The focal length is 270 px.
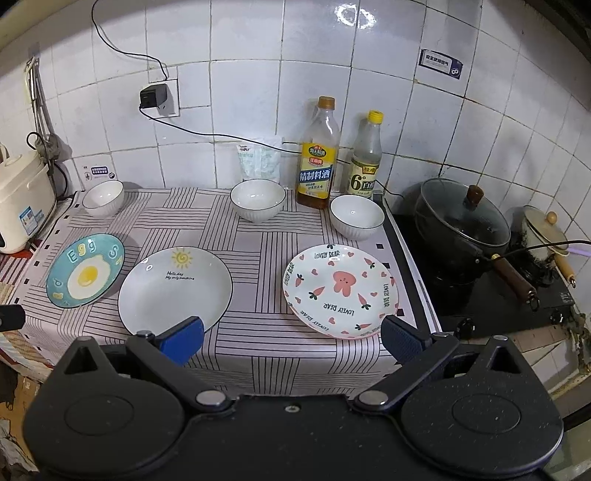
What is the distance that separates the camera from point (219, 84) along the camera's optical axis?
479mm

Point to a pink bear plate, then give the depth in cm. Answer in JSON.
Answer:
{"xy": [341, 289], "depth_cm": 46.1}

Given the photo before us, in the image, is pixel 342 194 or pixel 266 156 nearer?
pixel 266 156

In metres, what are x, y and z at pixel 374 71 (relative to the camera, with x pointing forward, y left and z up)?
(0.471, -0.165, 0.397)

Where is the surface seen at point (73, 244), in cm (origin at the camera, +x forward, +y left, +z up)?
(43.9, 46.9, 3.0)

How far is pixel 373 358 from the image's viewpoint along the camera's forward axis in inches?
15.63

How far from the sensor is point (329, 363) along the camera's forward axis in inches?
15.51

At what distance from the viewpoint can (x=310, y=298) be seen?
1.444ft

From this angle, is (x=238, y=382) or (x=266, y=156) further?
(x=266, y=156)

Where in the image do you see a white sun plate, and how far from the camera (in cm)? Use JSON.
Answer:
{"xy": [175, 288], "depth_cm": 43.4}

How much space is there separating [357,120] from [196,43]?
389mm

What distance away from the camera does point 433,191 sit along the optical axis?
572 millimetres

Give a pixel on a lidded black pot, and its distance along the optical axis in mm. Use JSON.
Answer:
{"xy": [462, 222], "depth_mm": 518}

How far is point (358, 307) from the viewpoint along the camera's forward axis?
437 mm

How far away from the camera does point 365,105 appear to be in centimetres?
52.8

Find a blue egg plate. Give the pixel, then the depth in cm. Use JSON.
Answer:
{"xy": [85, 271], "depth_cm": 42.8}

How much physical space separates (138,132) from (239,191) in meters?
0.301

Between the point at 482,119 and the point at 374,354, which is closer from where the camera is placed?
the point at 374,354

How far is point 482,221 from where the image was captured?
51.3 centimetres

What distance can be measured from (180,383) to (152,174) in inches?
27.26

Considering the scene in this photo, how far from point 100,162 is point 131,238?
280 millimetres

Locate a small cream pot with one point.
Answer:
(543, 232)
